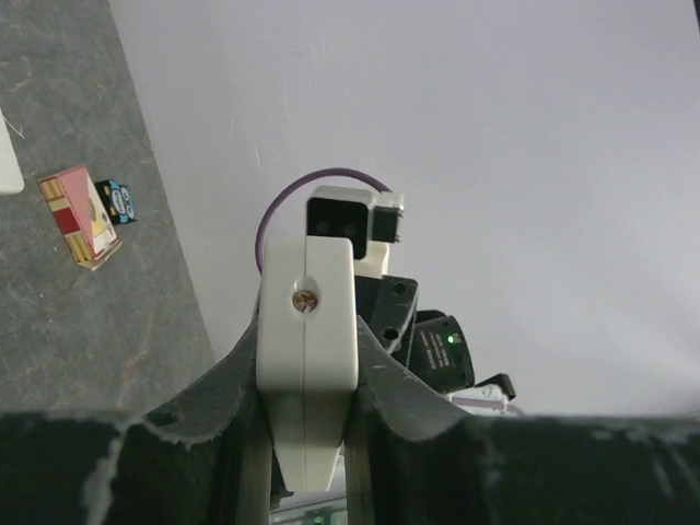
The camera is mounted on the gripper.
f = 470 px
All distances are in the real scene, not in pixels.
Q: Calculate the distance from the spot at pixel x=652, y=123 to the spot at pixel x=415, y=198. Tell me briefly.
A: I get 406 millimeters.
Q: Find the depth of the spot at pixel x=115, y=136. Tell me briefly.
A: I'd say 636 millimeters.
Q: From the spot at pixel x=115, y=136, how far is the spot at pixel x=240, y=280? Tell me briefly.
A: Roughly 314 millimeters in a straight line.
Q: Between the spot at pixel x=436, y=326 and the spot at pixel x=618, y=314, which is at greater depth? Tell me briefly.
A: Farther: the spot at pixel x=618, y=314
